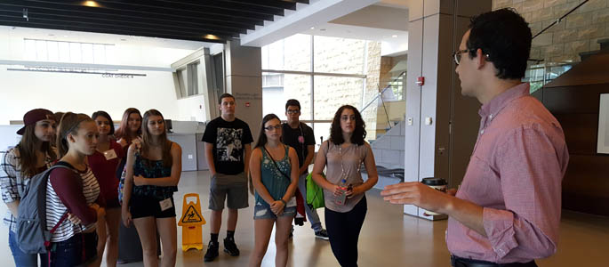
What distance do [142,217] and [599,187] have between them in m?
6.62

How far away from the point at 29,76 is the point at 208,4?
8.47m

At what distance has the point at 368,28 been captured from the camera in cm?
1015

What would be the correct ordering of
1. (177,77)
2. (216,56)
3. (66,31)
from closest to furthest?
(66,31) → (216,56) → (177,77)

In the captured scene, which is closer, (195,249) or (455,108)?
(195,249)

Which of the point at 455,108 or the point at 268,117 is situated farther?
the point at 455,108

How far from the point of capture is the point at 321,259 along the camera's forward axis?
3.66 metres

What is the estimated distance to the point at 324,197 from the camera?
290cm

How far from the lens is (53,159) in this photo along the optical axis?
2502mm

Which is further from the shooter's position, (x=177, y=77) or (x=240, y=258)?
(x=177, y=77)

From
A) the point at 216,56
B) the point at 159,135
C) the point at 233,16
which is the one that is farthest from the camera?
the point at 216,56

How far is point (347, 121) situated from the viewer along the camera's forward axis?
292cm

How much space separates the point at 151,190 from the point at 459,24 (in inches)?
186

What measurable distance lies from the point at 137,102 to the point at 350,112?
1164 centimetres

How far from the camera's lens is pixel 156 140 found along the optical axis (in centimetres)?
283

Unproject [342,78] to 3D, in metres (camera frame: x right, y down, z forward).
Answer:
(1.47, -2.10, 12.88)

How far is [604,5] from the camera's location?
18.5 feet

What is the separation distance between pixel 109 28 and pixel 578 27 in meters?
9.82

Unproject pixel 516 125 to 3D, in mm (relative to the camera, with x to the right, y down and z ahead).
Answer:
(581, -21, 916)

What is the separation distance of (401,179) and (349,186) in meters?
4.60

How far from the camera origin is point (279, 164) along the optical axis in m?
2.91

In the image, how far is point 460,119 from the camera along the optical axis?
5172 mm

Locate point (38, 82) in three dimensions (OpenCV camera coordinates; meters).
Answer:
(-8.75, -1.68, 11.02)
